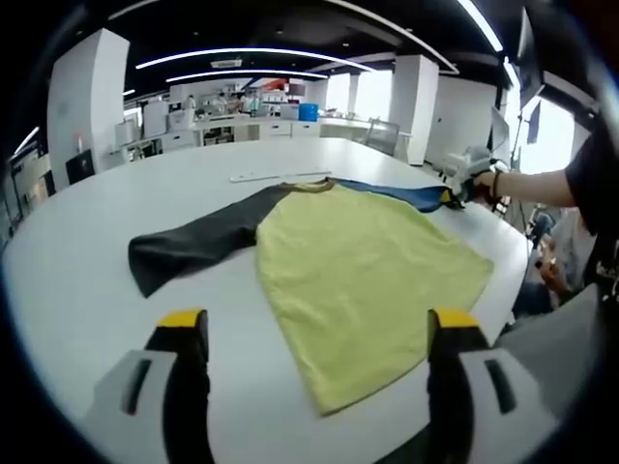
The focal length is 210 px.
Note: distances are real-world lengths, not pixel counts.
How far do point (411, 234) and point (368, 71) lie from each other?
6074 millimetres

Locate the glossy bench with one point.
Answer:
[68,280]

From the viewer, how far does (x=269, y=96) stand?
4.749 m

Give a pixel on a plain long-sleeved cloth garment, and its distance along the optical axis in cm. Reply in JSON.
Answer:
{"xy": [363, 280], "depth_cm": 24.9}

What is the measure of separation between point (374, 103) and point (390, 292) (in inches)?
222.00

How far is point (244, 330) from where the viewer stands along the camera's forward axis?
17.8cm

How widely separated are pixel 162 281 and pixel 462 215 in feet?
2.156

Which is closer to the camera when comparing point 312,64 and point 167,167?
point 167,167

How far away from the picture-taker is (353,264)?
273 mm

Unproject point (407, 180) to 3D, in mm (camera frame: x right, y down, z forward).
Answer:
(303, -163, 625)

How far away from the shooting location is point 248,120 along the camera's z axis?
2376 millimetres

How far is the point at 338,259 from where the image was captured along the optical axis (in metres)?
0.278

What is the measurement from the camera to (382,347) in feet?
0.562

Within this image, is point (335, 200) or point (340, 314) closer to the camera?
point (340, 314)

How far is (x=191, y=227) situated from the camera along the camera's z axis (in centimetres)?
29.9

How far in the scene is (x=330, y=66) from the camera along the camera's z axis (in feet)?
16.022

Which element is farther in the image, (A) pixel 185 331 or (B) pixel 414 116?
(B) pixel 414 116

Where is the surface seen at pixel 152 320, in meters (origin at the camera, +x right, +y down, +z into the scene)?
(-0.185, 0.103, 0.157)

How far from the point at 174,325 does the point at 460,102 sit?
5.392 meters
